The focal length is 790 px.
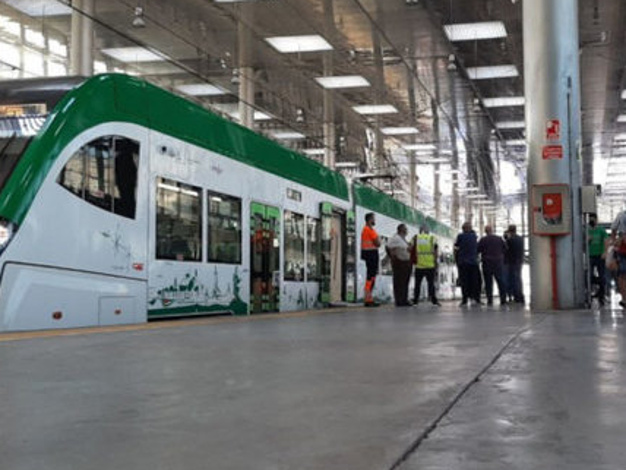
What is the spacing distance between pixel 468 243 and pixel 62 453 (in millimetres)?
12837

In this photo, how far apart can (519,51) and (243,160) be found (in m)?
10.3

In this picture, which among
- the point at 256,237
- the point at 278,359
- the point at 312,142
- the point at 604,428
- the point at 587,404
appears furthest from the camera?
the point at 312,142

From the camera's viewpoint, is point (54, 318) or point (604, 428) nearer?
point (604, 428)

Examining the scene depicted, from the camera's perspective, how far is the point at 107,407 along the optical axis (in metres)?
2.51

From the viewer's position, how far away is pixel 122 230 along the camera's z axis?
344 inches

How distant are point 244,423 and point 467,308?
995cm

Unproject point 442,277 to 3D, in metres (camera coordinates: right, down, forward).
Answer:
(4.75, 1.56, 28.57)

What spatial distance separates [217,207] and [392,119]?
647 inches

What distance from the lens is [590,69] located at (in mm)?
20477

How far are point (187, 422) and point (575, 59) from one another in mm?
9240

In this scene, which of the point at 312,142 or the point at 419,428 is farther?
the point at 312,142

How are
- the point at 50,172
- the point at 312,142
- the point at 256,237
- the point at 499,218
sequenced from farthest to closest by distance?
1. the point at 499,218
2. the point at 312,142
3. the point at 256,237
4. the point at 50,172

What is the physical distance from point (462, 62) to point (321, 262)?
794 cm

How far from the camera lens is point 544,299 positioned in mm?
10009

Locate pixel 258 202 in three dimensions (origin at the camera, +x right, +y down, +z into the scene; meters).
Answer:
(-0.82, -0.49, 12.11)

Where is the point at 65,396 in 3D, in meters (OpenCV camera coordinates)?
(-0.84, 0.55, 2.78)

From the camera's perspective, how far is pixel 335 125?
27.4 meters

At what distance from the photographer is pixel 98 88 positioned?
840 cm

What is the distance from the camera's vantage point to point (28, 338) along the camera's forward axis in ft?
18.3

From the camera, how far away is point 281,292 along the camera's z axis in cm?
1303

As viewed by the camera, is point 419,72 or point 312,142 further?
point 312,142

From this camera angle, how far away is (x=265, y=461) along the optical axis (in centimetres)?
171
